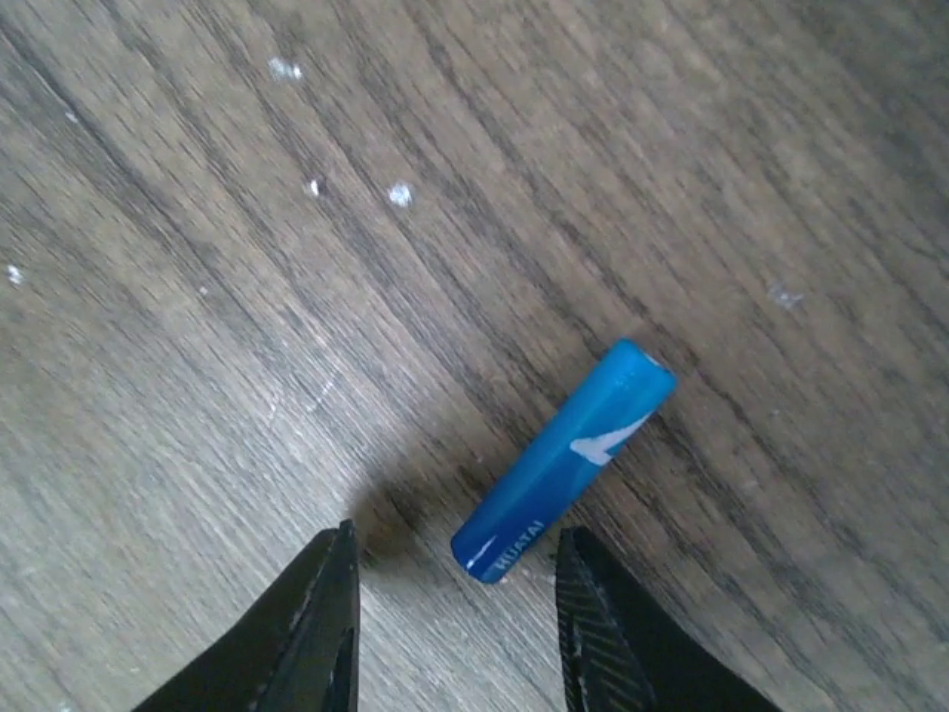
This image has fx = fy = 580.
Tell me how long the bright-blue cylindrical battery at x=627, y=384 is, end to end.
A: 4.3cm
B: 2.0cm
-> A
Tell me the width of the bright-blue cylindrical battery at x=627, y=384 in the real world.
-> 1.0cm.
depth from camera for the bright-blue cylindrical battery at x=627, y=384
A: 8.0cm
B: 22.9cm
C: 16.2cm
D: 11.4cm
-> A
